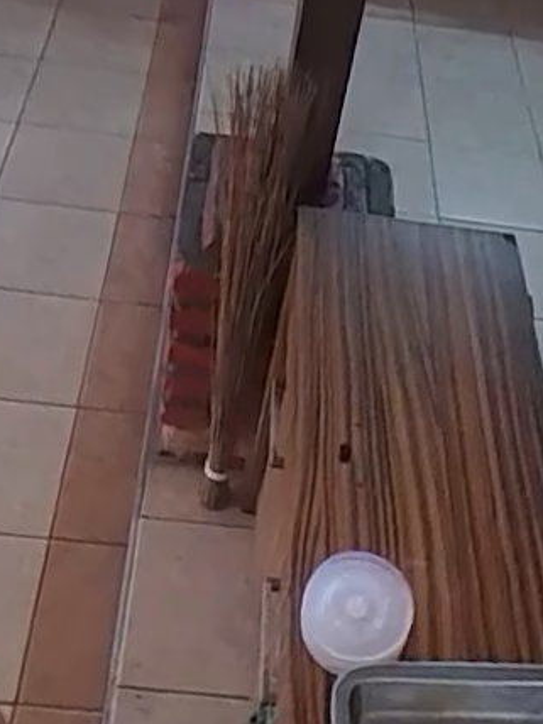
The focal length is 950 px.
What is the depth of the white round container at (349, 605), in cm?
82.2
